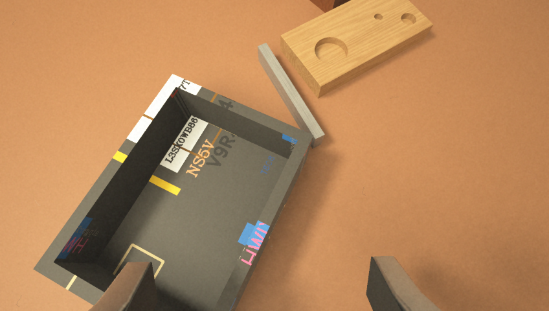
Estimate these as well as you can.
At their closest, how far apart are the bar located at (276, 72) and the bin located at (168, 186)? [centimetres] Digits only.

1.1

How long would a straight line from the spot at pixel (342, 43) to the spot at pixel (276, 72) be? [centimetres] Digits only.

6.4

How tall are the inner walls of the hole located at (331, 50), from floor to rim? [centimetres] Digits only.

0.7

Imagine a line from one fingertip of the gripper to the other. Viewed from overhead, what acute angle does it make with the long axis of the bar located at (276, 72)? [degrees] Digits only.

64

